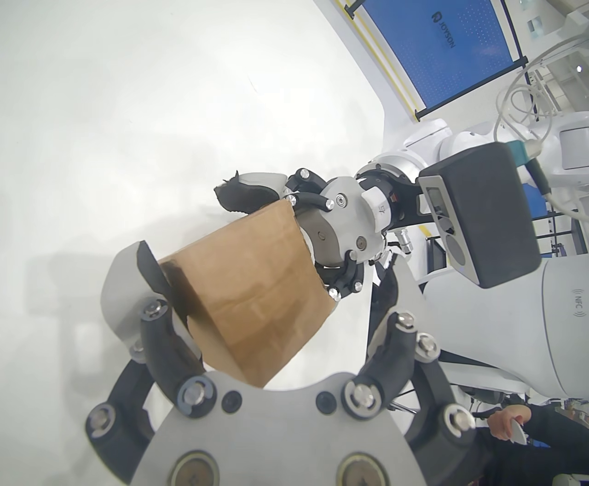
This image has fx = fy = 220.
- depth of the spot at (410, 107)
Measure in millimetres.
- About 2665 millimetres.
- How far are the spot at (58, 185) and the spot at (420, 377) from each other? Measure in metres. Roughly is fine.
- About 0.22 metres.
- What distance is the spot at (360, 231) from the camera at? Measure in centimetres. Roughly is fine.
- About 18 centimetres.
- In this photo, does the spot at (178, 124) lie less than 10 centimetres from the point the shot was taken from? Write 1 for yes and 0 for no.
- 0
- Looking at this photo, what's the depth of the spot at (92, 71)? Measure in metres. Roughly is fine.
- About 0.15 metres.
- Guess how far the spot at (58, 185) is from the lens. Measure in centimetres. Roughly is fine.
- About 13 centimetres.
